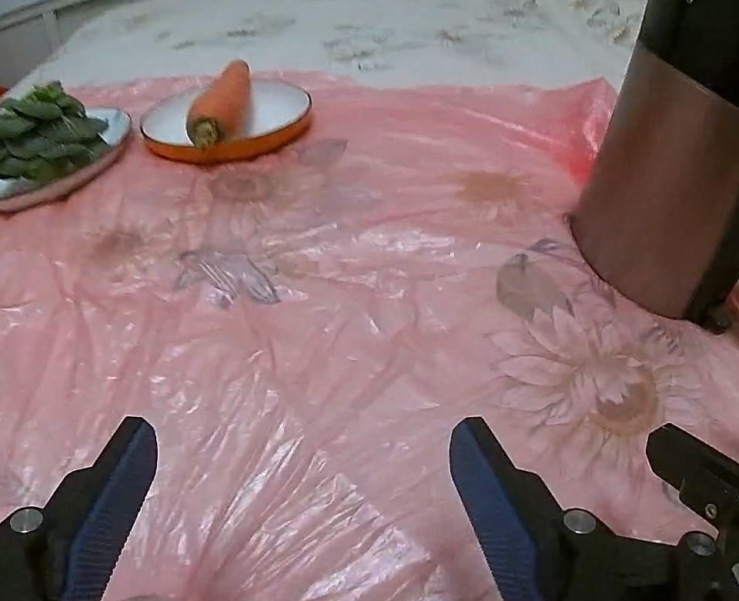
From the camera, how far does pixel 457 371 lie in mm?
231

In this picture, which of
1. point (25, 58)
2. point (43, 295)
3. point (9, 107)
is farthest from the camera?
point (25, 58)

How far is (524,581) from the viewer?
70 mm

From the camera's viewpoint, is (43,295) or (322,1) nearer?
(43,295)

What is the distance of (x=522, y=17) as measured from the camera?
900mm

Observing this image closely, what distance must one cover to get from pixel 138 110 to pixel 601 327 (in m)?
0.49

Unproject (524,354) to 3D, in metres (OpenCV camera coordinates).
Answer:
(0.083, 0.028, 0.240)

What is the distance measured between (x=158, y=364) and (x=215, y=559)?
0.354ft

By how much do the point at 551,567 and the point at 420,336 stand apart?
182 mm

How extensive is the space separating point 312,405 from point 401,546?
0.08 metres

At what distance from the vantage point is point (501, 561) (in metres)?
0.08

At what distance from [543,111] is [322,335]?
36.4 cm

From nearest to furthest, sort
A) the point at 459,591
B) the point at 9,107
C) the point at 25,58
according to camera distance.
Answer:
the point at 459,591
the point at 9,107
the point at 25,58

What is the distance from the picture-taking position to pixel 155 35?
0.74 meters

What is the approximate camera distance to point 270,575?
15.6cm

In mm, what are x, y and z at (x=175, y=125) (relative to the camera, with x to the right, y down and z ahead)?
(-188, -174, 417)

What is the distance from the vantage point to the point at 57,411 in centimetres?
19.6

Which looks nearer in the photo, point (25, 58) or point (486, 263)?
point (486, 263)

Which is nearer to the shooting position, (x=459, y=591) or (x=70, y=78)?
(x=459, y=591)

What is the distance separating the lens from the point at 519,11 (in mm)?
931

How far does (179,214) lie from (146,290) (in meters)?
0.08

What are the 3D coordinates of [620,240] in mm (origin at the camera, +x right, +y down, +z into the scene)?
(179, -41, 300)

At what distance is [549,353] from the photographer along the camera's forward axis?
0.793 feet
